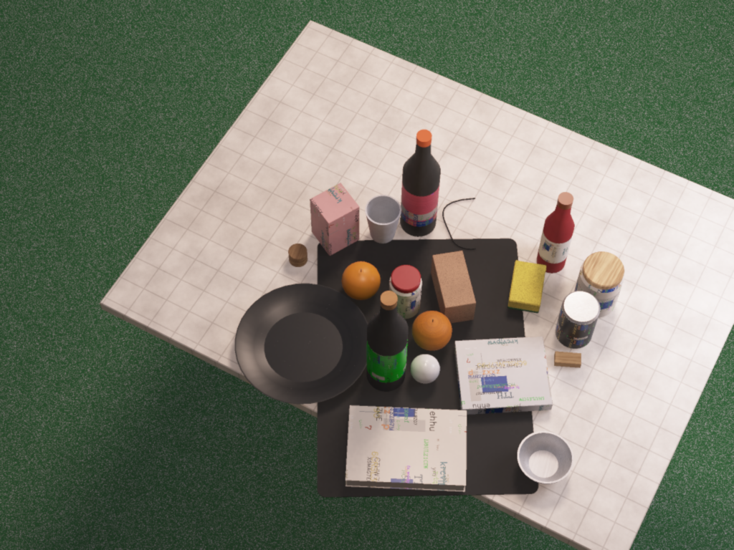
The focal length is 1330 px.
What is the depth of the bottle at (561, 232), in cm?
253.1
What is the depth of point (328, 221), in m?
2.65
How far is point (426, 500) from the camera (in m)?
3.28
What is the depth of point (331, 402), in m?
2.58
